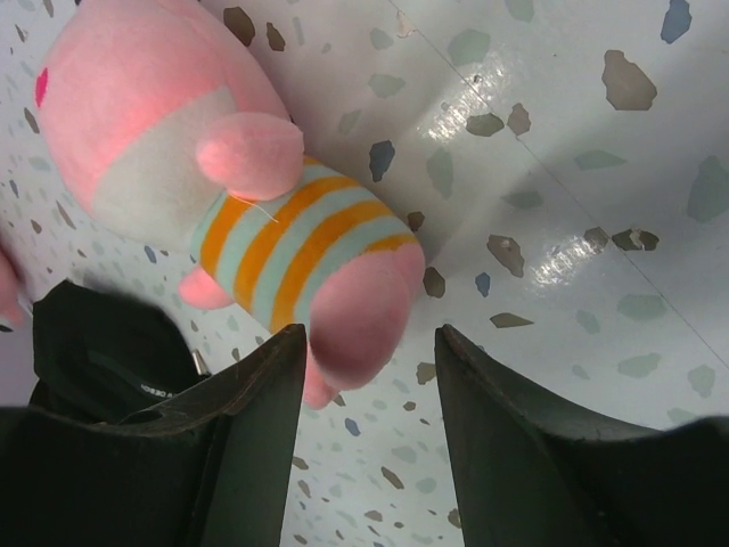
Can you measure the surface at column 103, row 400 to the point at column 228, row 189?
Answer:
35.2 cm.
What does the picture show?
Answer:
A pink plush toy with an orange and pale green striped middle lies on a speckled surface near a black gripper, with a dark fabric-like item beside it.
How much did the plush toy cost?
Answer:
I can't tell the plush toy's price from the photo.
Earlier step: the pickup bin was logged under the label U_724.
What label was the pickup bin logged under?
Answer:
The pickup bin was logged under the label U_724.
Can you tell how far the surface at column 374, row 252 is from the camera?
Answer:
15.5 cm.
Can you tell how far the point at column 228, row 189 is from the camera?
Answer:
15.3 cm.
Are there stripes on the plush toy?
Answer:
Yes, the plush toy has stripes around its middle.
